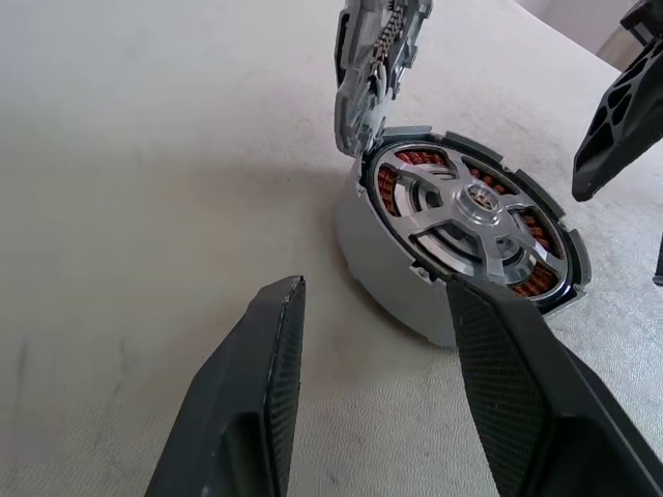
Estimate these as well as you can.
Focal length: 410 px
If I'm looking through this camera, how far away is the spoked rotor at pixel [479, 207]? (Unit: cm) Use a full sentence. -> The camera is separated from the spoked rotor at pixel [479, 207] by 14.1 centimeters.
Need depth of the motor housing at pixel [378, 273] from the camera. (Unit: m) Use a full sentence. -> The motor housing at pixel [378, 273] has a depth from the camera of 0.130 meters.
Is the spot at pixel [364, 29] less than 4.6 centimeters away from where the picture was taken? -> no
